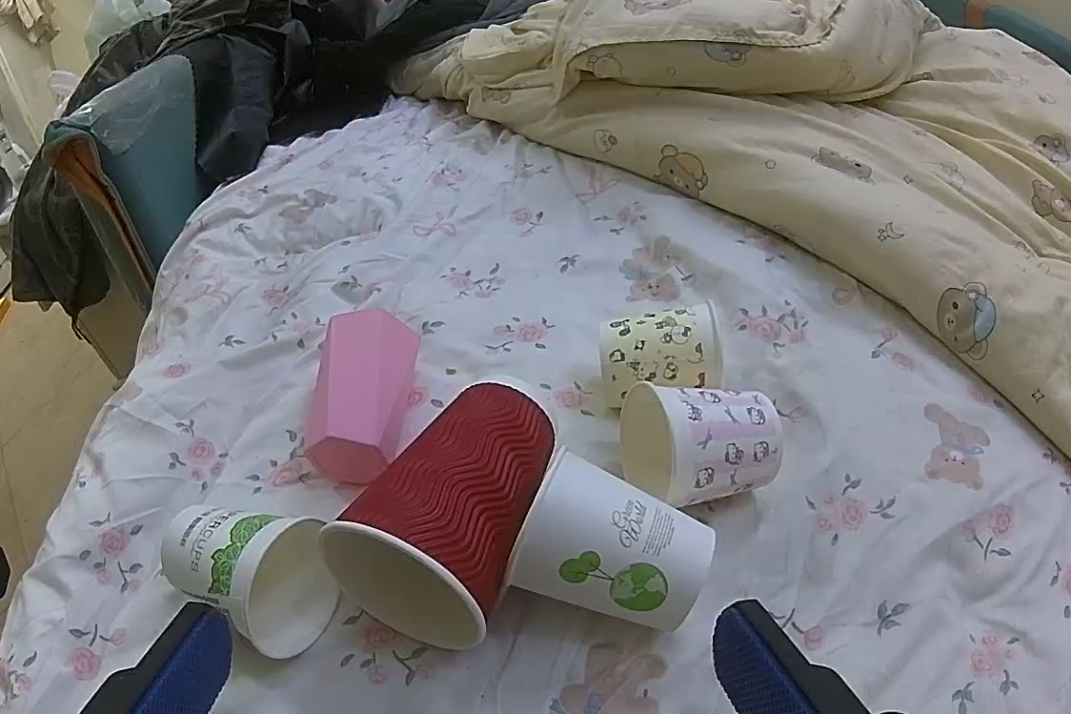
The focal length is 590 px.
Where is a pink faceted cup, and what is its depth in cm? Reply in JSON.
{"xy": [361, 397], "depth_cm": 33.4}
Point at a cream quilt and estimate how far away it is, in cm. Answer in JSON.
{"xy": [923, 121], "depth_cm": 43.0}
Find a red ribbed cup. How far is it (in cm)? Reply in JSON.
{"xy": [449, 500], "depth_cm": 25.1}
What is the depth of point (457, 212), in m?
0.54
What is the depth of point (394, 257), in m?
0.50
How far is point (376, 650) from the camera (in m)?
0.28
